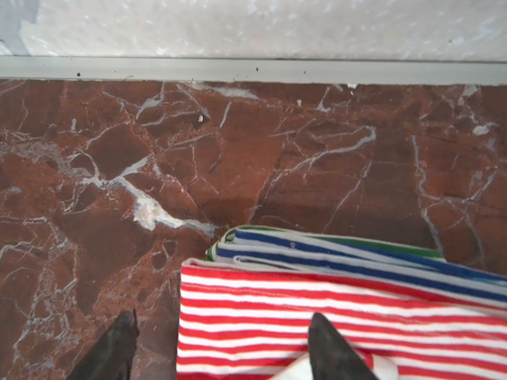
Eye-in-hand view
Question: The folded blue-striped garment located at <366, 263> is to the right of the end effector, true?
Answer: yep

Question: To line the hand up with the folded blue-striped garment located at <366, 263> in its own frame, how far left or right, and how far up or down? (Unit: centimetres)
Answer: 9.6 centimetres to the right / 4.6 centimetres down

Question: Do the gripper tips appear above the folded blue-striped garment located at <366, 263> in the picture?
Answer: nope

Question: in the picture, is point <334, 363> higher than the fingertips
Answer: nope

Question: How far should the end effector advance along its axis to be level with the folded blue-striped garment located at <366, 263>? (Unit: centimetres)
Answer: 7.4 centimetres

